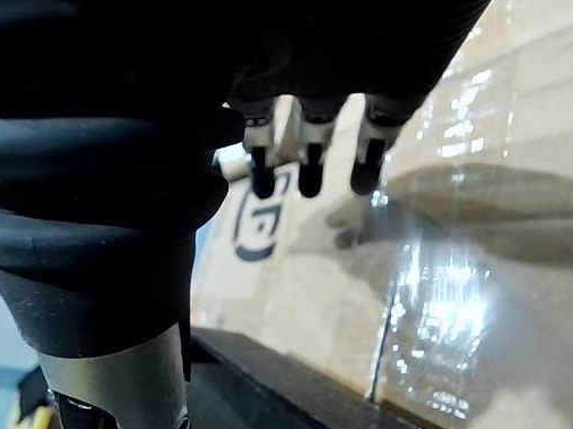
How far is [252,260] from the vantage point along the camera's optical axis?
22.5cm

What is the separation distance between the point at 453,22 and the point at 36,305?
0.299ft

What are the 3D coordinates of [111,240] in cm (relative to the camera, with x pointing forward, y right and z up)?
(5.0, -2.6, -0.4)

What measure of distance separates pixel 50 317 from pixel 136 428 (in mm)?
31

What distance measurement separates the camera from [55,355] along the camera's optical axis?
0.187ft

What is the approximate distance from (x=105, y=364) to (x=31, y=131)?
0.041 m

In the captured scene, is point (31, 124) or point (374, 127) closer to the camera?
point (31, 124)

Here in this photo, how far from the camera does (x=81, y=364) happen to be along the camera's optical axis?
58 mm

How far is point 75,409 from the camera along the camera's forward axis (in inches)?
2.41

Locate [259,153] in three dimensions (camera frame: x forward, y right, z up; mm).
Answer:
(150, -11, 26)

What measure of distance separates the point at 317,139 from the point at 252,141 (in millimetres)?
27

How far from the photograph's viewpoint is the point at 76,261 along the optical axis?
49 mm

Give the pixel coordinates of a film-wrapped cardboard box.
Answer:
(484, 241)

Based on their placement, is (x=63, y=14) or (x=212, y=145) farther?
(x=212, y=145)

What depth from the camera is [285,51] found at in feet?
0.229

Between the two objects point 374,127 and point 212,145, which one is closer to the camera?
point 212,145

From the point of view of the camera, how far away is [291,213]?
0.690 feet

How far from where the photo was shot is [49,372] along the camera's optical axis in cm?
5.9
